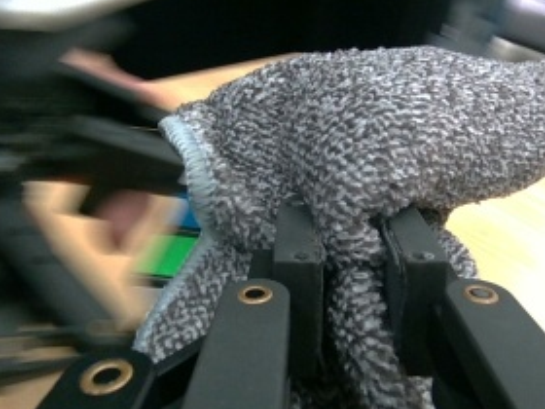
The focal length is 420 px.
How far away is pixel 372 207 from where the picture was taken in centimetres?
8.3

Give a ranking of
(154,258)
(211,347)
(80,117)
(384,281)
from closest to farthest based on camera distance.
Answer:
(211,347)
(384,281)
(80,117)
(154,258)

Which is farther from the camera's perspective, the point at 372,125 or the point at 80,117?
the point at 80,117

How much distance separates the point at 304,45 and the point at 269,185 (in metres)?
1.430

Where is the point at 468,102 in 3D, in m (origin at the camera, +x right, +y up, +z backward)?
(0.042, 0.022, -0.088)

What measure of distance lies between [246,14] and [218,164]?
1.271 m

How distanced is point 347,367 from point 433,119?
0.173 feet

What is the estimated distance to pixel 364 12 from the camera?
51.60 inches

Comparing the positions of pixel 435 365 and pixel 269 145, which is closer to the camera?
pixel 435 365

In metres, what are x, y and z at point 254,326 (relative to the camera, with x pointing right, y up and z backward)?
(-0.003, -0.018, -0.062)

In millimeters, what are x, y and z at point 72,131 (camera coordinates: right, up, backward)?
(-64, 23, -141)

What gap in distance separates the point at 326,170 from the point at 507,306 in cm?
4.2

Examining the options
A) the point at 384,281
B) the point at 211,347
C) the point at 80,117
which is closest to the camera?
the point at 211,347

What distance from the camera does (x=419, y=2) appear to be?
122.1 cm

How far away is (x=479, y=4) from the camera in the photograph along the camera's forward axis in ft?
5.030

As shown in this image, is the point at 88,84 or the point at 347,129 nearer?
the point at 347,129

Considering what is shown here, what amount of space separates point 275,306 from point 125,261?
0.808 feet

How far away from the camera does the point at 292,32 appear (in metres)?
1.407

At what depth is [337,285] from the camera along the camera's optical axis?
0.275 ft

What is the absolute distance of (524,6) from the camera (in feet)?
7.921

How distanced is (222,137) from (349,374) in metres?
0.060

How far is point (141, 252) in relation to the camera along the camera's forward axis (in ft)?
0.979

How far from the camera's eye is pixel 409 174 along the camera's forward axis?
8.3cm
